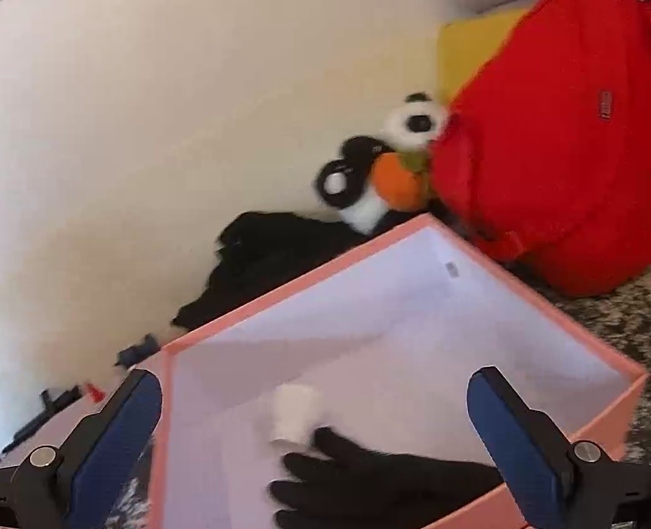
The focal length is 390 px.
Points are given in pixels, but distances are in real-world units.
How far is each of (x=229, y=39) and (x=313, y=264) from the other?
1.423ft

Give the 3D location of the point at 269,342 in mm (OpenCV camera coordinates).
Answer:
(-64, 89, 434)

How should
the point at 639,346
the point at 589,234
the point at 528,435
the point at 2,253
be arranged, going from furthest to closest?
1. the point at 2,253
2. the point at 589,234
3. the point at 639,346
4. the point at 528,435

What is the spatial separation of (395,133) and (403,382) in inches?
16.72

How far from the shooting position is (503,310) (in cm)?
32.6

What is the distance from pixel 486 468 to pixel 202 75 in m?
0.695

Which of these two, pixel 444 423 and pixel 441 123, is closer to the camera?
pixel 444 423

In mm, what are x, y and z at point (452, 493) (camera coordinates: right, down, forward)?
(100, 178, 253)

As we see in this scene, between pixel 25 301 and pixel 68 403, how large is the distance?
239 mm

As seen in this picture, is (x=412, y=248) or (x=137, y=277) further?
(x=137, y=277)

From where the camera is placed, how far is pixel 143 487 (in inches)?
15.42

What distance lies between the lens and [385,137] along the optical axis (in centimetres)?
64.3

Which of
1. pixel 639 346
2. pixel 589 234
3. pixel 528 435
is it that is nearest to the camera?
pixel 528 435

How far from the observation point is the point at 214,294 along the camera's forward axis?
690 mm

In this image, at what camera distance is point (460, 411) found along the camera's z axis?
332mm

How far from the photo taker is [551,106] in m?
0.369

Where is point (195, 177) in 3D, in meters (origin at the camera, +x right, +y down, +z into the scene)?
(-0.234, -0.158, 0.665)

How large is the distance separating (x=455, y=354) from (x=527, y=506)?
1.123 ft

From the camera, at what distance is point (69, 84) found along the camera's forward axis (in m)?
0.531

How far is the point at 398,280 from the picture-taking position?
445mm

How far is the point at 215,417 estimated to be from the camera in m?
0.448

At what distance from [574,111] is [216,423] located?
56.9 cm
